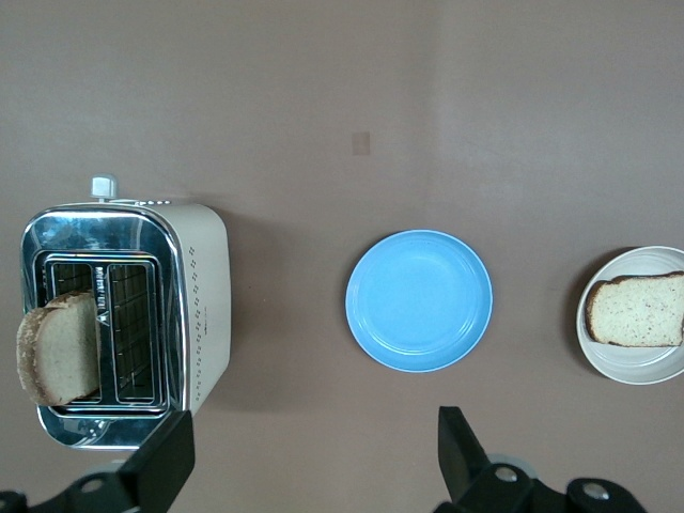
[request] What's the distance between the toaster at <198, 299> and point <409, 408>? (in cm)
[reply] approx 35.0 centimeters
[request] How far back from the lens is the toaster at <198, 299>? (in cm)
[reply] 43.2 centimeters, roughly.
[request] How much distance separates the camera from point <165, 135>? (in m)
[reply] 0.541 meters.
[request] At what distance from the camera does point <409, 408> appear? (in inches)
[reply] 23.8 inches from the camera.
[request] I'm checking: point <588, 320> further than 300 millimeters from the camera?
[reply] yes
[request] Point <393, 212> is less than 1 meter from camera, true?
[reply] yes
